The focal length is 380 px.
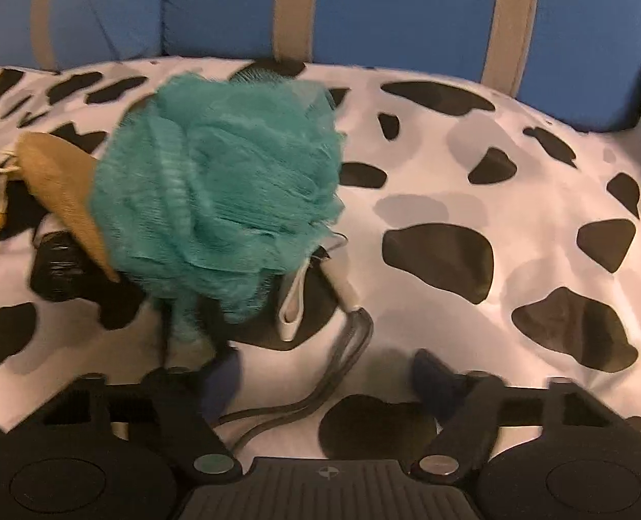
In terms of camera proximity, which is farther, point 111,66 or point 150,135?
point 111,66

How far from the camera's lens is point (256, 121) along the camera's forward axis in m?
0.152

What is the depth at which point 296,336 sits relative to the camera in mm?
186

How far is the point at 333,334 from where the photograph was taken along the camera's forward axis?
0.185m

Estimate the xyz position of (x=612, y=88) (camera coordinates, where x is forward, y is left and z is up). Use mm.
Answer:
(294, -312, 186)

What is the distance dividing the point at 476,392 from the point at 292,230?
0.353 ft

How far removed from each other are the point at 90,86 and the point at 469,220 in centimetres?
45.1

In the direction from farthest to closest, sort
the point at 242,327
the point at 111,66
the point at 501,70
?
the point at 111,66
the point at 501,70
the point at 242,327

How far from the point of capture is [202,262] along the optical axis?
0.499ft

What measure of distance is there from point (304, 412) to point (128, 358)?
92mm

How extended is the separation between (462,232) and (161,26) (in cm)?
44.4

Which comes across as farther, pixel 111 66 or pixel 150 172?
pixel 111 66

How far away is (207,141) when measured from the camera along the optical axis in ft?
0.474

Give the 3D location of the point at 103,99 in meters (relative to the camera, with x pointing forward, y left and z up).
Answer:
(0.344, 0.237, 0.175)

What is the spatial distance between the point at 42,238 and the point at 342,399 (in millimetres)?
200

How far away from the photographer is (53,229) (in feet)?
0.636

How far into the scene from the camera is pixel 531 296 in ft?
0.644

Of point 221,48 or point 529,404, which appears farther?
point 221,48

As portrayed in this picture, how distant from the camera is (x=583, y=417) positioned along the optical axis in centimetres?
6.6

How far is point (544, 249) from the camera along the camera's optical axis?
0.214 metres

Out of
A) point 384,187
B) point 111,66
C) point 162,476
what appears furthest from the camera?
point 111,66

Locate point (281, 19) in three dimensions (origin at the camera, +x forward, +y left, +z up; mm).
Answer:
(349, 42, 255)

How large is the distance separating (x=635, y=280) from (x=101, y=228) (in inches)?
13.04
